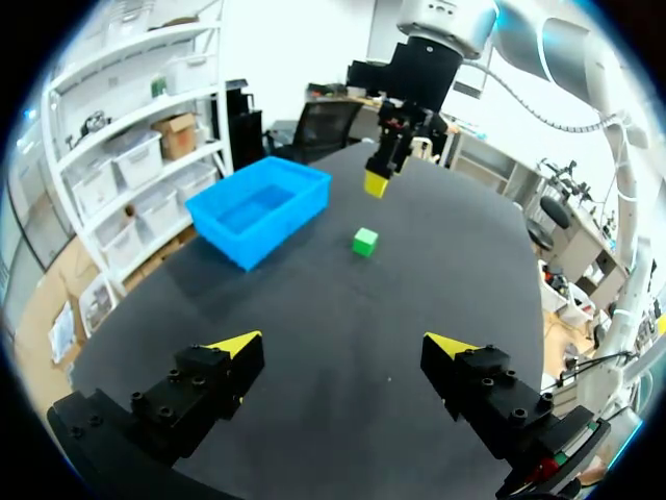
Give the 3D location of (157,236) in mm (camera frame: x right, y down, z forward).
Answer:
(-1189, -116, 1040)

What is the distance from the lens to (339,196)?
0.48m

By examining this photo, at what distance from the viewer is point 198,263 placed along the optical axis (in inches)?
12.10

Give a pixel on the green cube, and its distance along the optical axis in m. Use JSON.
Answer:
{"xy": [364, 243], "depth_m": 0.345}

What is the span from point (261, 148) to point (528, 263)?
190.7cm

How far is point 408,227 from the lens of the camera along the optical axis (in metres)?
0.43

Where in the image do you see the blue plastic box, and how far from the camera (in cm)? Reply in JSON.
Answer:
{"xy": [261, 208], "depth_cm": 41.5}

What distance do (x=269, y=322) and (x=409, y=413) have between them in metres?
0.20

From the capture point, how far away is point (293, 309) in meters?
0.28

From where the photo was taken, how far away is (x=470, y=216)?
1.670ft

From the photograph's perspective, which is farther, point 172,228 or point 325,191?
point 172,228

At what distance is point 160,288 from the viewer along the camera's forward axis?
261mm

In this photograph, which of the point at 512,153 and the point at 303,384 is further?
the point at 512,153

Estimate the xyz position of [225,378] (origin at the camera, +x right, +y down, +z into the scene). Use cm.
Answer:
(-4.7, 5.0, 6.9)

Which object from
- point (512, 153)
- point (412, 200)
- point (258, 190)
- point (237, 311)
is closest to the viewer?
point (237, 311)

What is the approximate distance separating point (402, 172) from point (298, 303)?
0.53 metres

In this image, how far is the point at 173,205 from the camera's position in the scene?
106.8cm

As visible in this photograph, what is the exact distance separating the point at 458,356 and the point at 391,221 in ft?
1.25

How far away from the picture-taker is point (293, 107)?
2.04m
